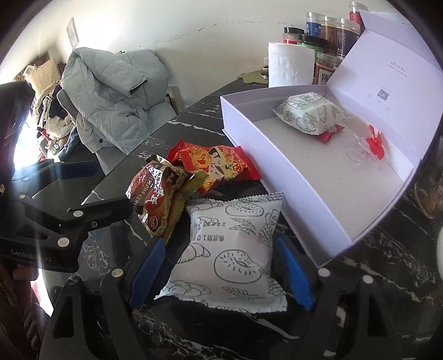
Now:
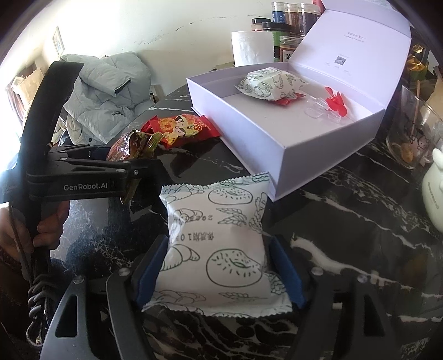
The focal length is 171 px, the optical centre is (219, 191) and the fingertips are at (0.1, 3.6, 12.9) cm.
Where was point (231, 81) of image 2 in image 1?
[267, 104]
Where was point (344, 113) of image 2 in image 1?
[381, 154]
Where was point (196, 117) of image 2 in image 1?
[233, 150]
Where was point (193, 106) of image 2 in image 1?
[224, 128]
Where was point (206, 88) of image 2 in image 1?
[241, 111]
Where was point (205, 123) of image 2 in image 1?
[245, 162]
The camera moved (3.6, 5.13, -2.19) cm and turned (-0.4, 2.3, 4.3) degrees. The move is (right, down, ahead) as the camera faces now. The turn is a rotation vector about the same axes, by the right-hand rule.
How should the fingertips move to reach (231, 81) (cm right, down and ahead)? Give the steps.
Same point in image 1: (267, 104)
Lens distortion: too large to triangulate
Depth ≈ 25.7 cm
Right of the camera ≈ 2.0 cm
Down from the camera ≈ -19.5 cm
From the fingertips = (right, down, depth) − fingertips = (2.0, -19.5, 25.7) − (0.1, 3.6, 12.9) = (1.9, -23.1, 12.8) cm
Between the fingers? no
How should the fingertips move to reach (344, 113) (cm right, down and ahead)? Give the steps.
Same point in image 1: (381, 154)
Lens distortion: too large to triangulate
Depth ≈ 19.6 cm
Right of the camera ≈ 19.8 cm
Down from the camera ≈ -12.5 cm
From the fingertips = (right, down, depth) − fingertips = (19.8, -12.5, 19.6) − (0.1, 3.6, 12.9) = (19.7, -16.1, 6.7) cm
Between the fingers? no
